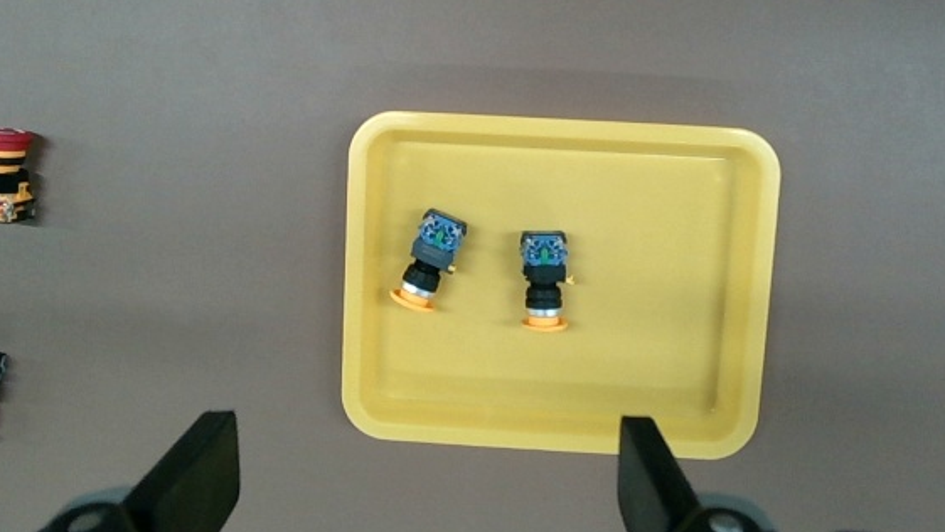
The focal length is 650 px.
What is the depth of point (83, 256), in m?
0.553
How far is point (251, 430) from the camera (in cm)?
56.1
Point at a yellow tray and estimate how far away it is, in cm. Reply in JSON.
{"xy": [560, 130], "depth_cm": 50.1}
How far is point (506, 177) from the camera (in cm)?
53.3
